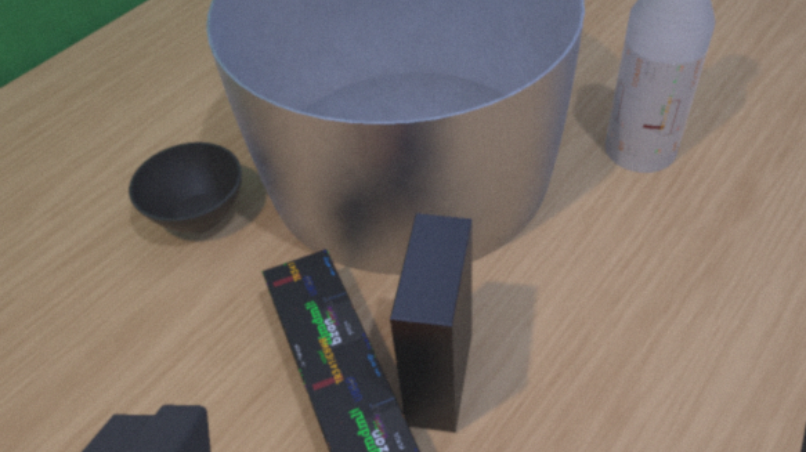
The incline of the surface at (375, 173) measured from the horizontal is 88 deg.
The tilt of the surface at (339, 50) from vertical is 6 deg.
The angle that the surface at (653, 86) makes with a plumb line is 0 deg.
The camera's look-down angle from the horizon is 48 deg.
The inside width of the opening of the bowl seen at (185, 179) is 0.076 meters.
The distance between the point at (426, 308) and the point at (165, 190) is 0.293 meters.
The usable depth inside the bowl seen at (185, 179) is 0.034 meters.
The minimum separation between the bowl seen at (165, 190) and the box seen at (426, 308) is 0.164 meters.
